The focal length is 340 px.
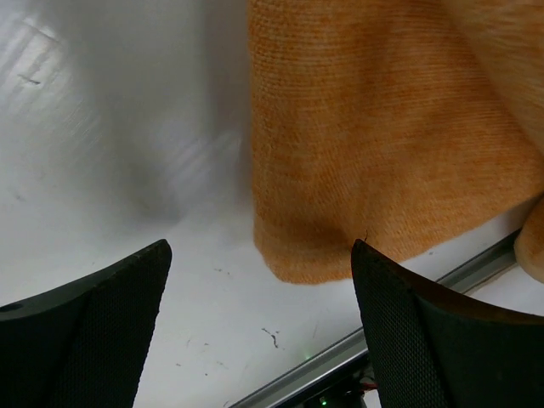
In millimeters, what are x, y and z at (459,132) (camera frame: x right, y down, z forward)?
(90, -36, 158)

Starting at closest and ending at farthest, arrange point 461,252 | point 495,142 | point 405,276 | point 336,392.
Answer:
1. point 405,276
2. point 495,142
3. point 461,252
4. point 336,392

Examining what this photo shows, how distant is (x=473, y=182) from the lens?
0.564 feet

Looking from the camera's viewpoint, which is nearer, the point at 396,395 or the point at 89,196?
the point at 396,395

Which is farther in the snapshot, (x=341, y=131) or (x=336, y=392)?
(x=336, y=392)

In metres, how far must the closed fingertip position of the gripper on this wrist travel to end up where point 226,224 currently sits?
0.033

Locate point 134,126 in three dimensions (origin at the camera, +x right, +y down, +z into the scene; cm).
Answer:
(-5.3, -3.1, 12.9)

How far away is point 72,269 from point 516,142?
23.2 centimetres

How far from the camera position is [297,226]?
149mm

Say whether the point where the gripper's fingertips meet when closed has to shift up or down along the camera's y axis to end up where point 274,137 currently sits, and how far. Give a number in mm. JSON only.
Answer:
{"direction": "up", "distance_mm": 43}

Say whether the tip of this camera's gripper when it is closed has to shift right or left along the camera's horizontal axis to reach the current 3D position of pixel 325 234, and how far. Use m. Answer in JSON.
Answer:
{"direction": "right", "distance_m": 0.031}

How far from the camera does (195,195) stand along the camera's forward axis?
159mm

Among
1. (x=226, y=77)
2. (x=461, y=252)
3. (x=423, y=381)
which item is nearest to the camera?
(x=423, y=381)

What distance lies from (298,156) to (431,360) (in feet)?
0.265

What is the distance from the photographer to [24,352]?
6.3cm

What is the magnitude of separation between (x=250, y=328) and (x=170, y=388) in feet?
0.328

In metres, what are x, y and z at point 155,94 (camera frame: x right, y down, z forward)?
(-0.043, -0.042, 0.123)

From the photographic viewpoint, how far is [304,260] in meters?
0.160

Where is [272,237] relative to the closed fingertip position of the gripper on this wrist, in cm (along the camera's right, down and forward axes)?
(0.6, -0.3, 0.3)

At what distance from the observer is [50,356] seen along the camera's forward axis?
0.232ft

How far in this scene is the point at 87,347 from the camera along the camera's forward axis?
8.5cm

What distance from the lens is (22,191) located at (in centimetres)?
13.5

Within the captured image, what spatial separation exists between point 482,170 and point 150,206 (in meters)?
0.166

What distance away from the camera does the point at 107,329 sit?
0.309 feet

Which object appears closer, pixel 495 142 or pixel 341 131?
pixel 341 131

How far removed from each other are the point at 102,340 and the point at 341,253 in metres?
0.109

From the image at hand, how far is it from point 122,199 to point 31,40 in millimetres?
67
